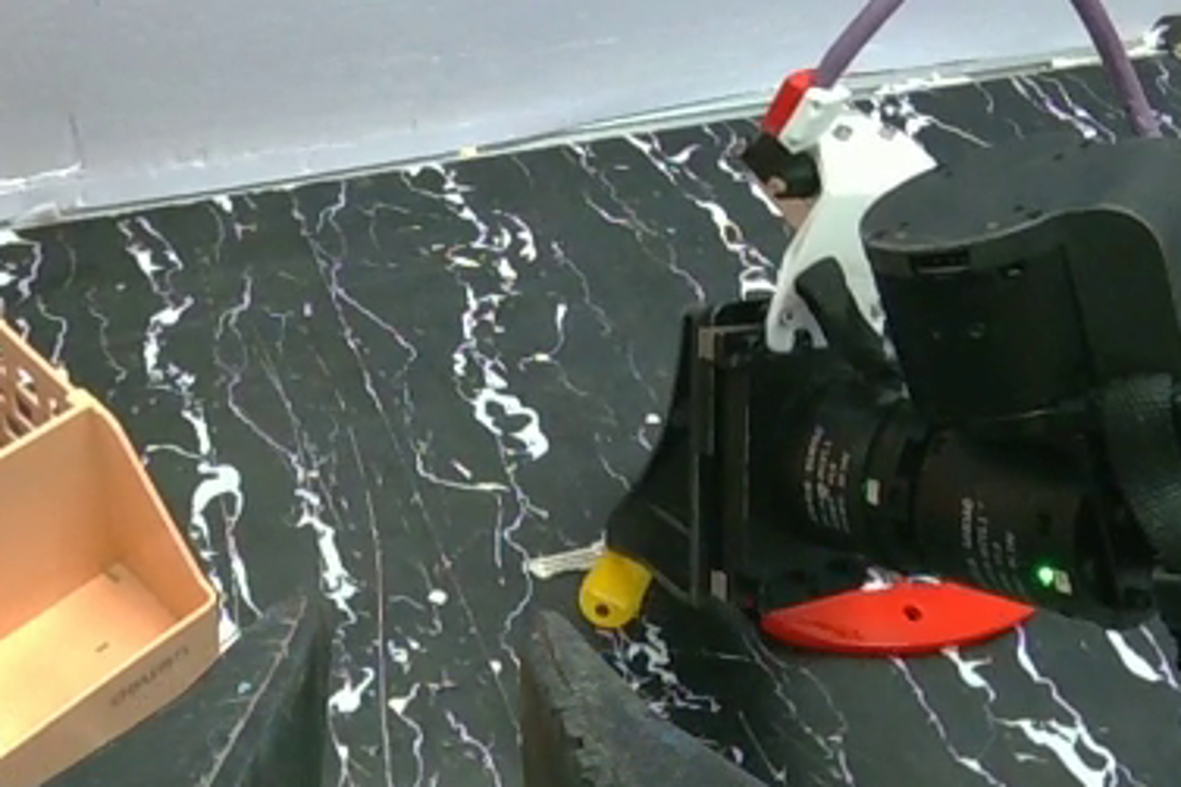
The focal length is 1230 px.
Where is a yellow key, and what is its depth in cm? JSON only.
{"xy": [615, 594], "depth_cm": 45.8}
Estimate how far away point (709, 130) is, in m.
0.682
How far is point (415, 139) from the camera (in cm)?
64.7
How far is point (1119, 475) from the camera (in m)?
0.270
